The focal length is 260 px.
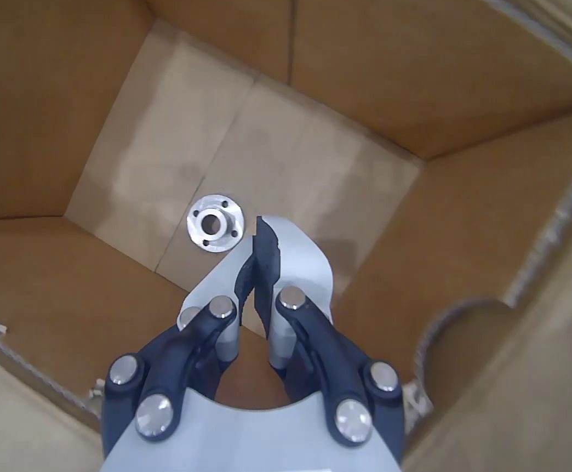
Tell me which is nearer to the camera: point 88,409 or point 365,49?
point 88,409

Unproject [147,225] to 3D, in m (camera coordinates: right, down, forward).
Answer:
(-0.144, -0.010, 0.257)

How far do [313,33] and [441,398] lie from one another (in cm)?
20.2

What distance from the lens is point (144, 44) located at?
23.8 cm

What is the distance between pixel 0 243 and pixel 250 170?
0.668 feet

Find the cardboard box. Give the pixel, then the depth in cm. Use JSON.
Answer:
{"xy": [56, 96], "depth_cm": 18.6}

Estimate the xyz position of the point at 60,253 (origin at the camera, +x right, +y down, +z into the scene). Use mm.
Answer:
(-186, 15, 194)

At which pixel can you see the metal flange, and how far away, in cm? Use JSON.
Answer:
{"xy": [215, 222], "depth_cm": 25.6}

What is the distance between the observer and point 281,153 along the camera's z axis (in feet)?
0.826

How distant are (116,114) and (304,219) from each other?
0.215 m

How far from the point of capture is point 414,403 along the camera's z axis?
0.364 ft

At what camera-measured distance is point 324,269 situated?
10.4 cm

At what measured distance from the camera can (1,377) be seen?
0.103 m

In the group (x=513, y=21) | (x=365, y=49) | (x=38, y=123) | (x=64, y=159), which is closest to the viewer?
(x=513, y=21)

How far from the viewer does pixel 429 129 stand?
0.650 ft

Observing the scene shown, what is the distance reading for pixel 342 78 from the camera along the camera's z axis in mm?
191

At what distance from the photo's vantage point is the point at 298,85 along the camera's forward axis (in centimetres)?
23.5

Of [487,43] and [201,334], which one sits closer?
[201,334]

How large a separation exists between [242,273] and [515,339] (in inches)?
4.19
